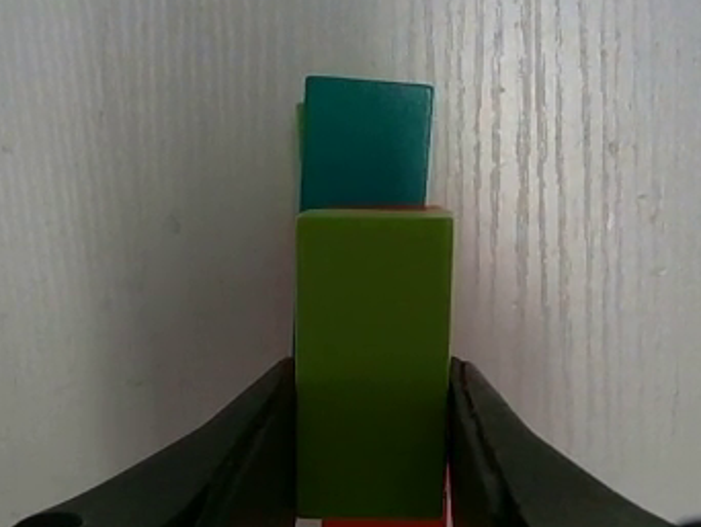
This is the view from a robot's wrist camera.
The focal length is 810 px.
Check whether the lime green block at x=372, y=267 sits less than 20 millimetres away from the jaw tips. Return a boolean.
false
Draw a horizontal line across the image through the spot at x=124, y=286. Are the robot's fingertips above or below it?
below
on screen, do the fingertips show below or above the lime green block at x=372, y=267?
below
